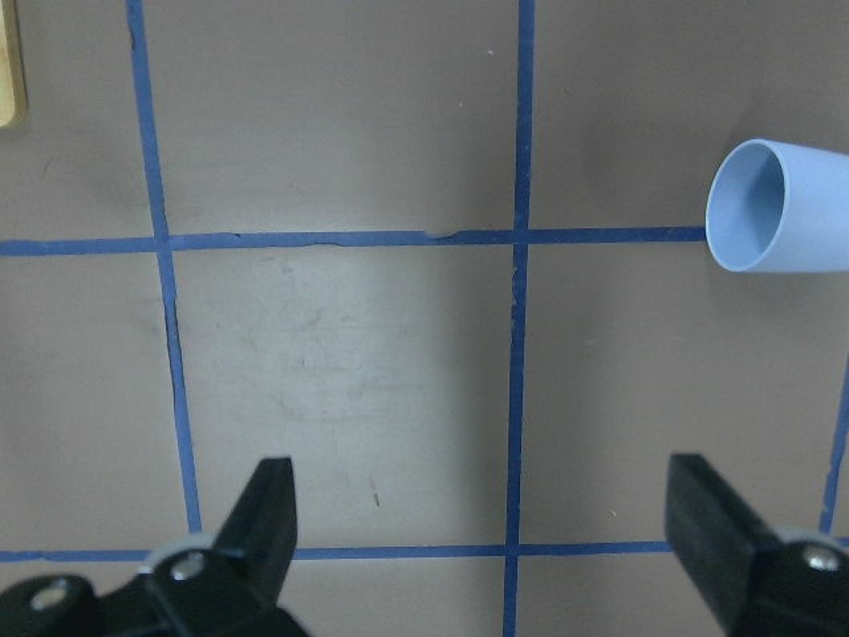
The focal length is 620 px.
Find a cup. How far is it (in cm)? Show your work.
Pixel: (805, 202)
Endpoints: (777, 142), (777, 271)
Size in the image = 271 − 142 = 129 px
Real size ≈ 7.2 cm
Distance = focal length × real size / size in the image = 620 × 7.2 / 129 = 34.6 cm
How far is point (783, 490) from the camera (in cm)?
46.1
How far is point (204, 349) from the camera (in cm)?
42.7
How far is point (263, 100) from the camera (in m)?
0.39
